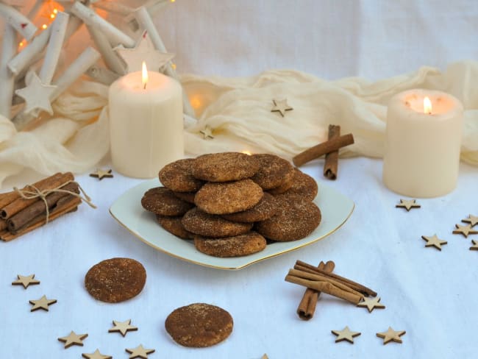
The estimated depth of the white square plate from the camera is 1106 mm.
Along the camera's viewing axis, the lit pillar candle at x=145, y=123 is 1243 mm out.
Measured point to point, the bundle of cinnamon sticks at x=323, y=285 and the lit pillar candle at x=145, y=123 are 277 mm apart.
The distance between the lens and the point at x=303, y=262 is 1102 mm.
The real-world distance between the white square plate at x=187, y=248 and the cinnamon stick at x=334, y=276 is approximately 128 mm.
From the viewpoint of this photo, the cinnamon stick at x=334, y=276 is 1090 mm away.
